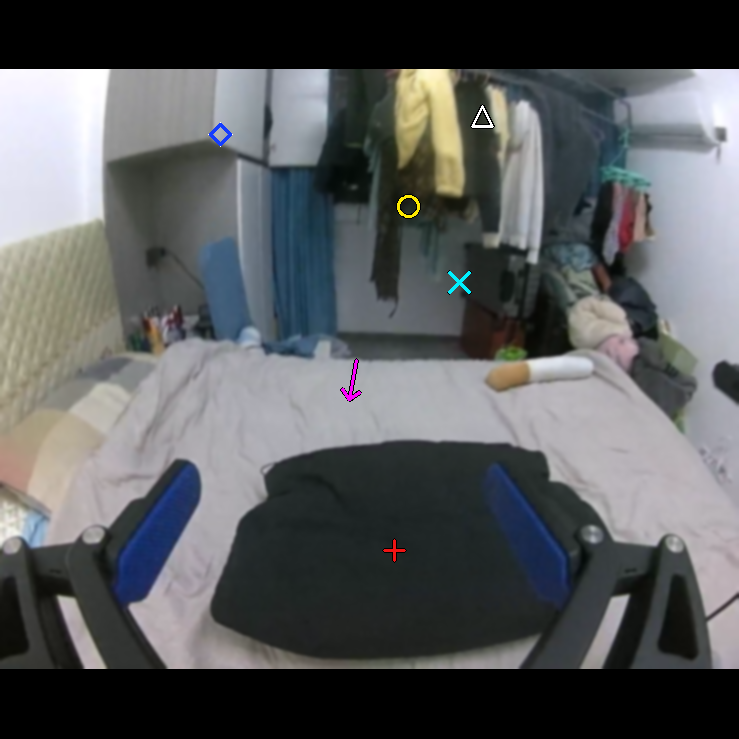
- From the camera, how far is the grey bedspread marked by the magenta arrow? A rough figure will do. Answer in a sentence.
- From where the picture was taken, the grey bedspread marked by the magenta arrow is about 91 cm away.
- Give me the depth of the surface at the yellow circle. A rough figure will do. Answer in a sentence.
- The z-distance from the camera to the surface at the yellow circle is 171 cm.
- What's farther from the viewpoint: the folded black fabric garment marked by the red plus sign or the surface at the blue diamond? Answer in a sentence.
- Between the folded black fabric garment marked by the red plus sign and the surface at the blue diamond, the greater distance from the camera belongs to the surface at the blue diamond.
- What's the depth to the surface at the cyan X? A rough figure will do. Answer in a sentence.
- From the viewpoint of this photo, the surface at the cyan X is 252 cm away.
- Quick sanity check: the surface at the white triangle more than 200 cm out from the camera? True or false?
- false
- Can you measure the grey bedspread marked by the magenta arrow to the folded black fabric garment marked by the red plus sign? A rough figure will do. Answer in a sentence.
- From the grey bedspread marked by the magenta arrow to the folded black fabric garment marked by the red plus sign it is 57 cm.
